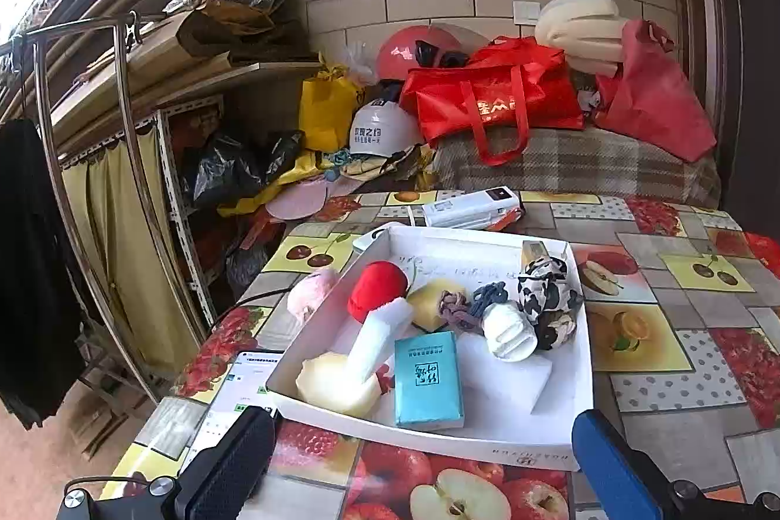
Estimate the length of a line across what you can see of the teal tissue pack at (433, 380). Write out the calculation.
True size ≈ 5.0 cm
Endpoints: (394, 384), (460, 378)
Size in pixels = sqrt((460 - 394)^2 + (384 - 378)^2) = 66 px
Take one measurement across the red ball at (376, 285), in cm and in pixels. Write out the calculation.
True size ≈ 6.5 cm
Endpoints: (346, 305), (401, 270)
Size in pixels = sqrt((401 - 346)^2 + (305 - 270)^2) = 65 px
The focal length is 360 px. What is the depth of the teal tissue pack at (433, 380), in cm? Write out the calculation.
Distance from the camera = focal length * true size / size in pixels = 360 * 5.0 / 66 = 27.3 cm
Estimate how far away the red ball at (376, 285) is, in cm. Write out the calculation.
Distance from the camera = focal length * true size / size in pixels = 360 * 6.5 / 65 = 36.0 cm
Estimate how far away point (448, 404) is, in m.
0.254
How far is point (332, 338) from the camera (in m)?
0.362
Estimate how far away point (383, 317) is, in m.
0.261
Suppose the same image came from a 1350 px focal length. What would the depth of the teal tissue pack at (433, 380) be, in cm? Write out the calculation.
Distance from the camera = focal length * true size / size in pixels = 1350 * 5.0 / 66 = 102.3 cm
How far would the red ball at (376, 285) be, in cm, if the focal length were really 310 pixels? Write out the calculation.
Distance from the camera = focal length * true size / size in pixels = 310 * 6.5 / 65 = 31.0 cm
